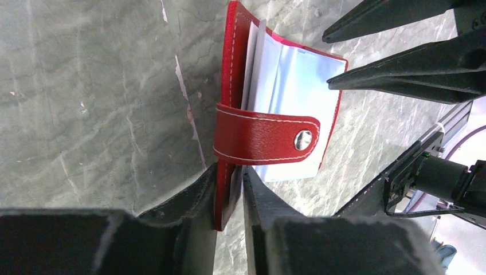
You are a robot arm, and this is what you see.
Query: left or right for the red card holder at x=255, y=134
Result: Confirmed: right.
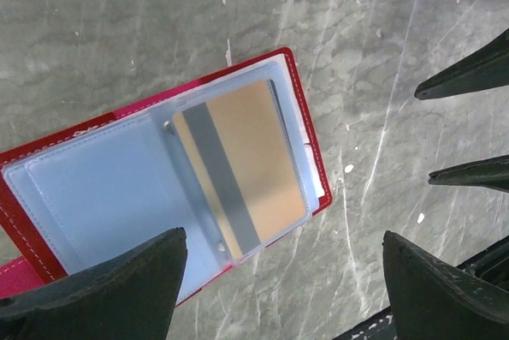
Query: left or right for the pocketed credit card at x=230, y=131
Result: Confirmed: left.
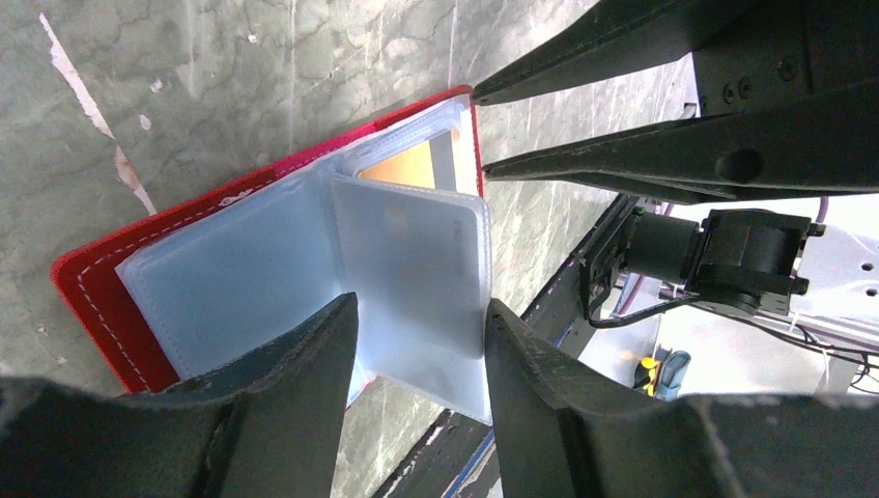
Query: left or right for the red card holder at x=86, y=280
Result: Confirmed: left.
